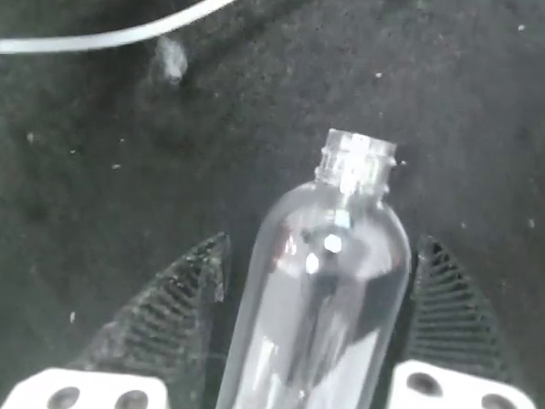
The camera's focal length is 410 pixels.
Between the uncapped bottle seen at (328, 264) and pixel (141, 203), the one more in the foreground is the uncapped bottle seen at (328, 264).
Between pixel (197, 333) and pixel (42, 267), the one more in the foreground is pixel (197, 333).
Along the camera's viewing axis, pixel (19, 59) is 12.1 centimetres out.
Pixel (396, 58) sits 12.3 centimetres from the camera.
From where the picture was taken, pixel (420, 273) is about 11.1 centimetres away.
